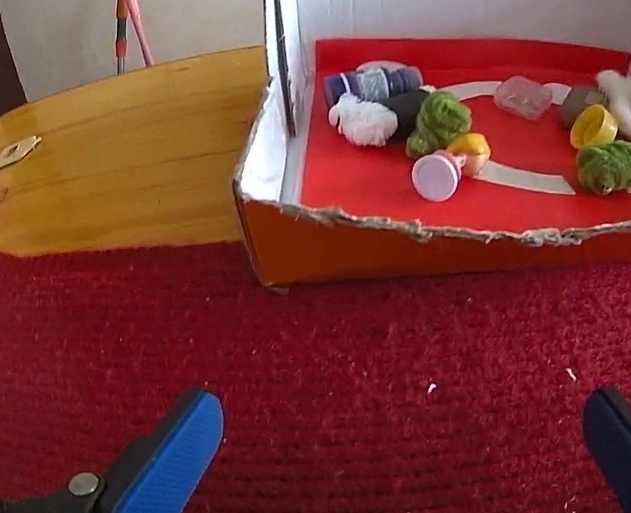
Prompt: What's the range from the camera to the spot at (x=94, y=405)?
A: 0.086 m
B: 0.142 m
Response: B

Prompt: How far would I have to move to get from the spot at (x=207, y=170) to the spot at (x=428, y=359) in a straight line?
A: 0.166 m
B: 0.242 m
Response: A

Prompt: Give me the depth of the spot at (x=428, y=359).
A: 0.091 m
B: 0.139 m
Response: B

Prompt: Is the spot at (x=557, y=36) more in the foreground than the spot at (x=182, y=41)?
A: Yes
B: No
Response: A

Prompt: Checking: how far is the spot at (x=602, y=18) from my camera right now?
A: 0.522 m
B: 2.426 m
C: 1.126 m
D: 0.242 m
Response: D

